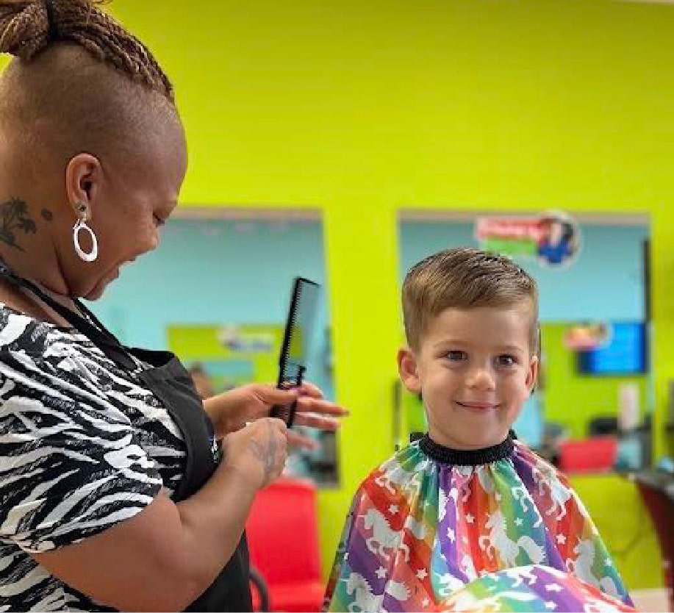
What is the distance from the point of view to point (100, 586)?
0.75m

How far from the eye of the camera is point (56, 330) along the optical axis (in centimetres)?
82

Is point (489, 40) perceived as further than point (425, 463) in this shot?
Yes

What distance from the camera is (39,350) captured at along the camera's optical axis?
77 centimetres

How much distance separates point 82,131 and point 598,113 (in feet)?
11.3

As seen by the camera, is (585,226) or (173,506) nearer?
(173,506)

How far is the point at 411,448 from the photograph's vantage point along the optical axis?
1253mm

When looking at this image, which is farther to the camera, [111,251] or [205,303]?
[205,303]

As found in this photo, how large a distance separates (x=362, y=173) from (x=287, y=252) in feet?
1.63

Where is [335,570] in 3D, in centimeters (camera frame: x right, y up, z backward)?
(0, -40, -120)

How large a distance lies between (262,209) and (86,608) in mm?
2808

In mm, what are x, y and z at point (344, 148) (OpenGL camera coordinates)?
(33, 713, -3592)

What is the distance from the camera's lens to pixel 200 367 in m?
3.39

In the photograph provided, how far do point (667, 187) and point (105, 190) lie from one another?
362 cm

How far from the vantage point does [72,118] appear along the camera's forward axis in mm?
831

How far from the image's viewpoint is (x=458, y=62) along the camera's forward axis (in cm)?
373

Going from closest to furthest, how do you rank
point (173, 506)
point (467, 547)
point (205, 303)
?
point (173, 506), point (467, 547), point (205, 303)

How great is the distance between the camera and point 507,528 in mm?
1146

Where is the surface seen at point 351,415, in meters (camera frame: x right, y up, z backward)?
(0.06, -0.48, -3.49)

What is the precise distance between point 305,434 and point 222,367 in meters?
0.48

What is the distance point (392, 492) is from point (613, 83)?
3.23 meters

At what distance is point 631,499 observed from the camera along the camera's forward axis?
3770mm

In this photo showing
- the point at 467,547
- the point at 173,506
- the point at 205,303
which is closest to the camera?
the point at 173,506
